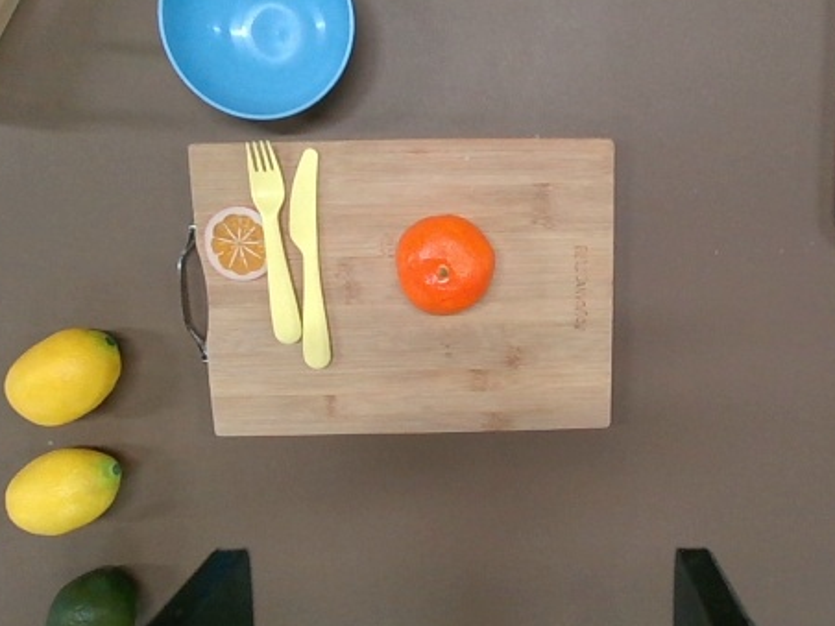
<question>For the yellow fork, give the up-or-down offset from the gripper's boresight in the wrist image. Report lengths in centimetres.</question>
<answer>up: 10.9</answer>
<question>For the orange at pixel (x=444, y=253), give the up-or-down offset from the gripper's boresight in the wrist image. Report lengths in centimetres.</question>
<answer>up: 6.0</answer>
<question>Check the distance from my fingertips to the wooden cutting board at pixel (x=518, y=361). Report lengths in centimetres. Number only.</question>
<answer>42.4</answer>
